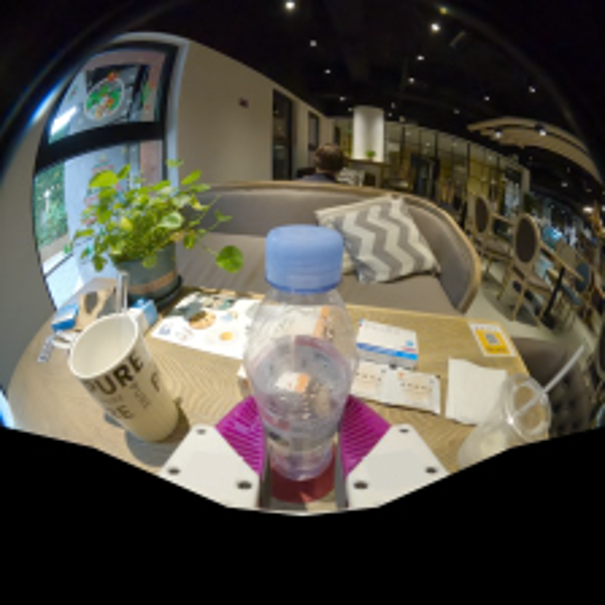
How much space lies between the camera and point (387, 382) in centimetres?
28.6

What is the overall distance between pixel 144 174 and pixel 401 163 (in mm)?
5561

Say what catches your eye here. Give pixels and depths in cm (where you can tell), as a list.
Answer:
- wooden table (190, 401): 25.3 cm
- blue cap (303, 257): 7.3 cm
- clear plastic water bottle (301, 347)
- white mug (122, 374): 14.1 cm

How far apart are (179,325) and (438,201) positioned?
20.558ft

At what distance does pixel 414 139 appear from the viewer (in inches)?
167.35

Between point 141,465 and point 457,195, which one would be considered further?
point 457,195

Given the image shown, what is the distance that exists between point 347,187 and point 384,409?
121.6 centimetres

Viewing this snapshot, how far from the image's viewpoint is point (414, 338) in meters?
0.329

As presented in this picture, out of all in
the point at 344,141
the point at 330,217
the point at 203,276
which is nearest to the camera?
the point at 203,276

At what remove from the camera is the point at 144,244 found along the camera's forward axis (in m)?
0.336

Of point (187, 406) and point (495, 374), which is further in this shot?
point (495, 374)

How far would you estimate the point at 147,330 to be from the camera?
35.4 centimetres

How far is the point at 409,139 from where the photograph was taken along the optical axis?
4.298 meters

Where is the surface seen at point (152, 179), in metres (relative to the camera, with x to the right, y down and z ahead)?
(-1.113, -0.894, 1.285)

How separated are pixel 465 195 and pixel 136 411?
22.103 feet

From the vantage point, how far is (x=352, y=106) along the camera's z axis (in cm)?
393.7

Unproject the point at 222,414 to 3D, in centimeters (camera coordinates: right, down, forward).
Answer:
(-9.6, 13.3, 24.3)

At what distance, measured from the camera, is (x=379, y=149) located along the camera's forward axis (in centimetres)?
387.3
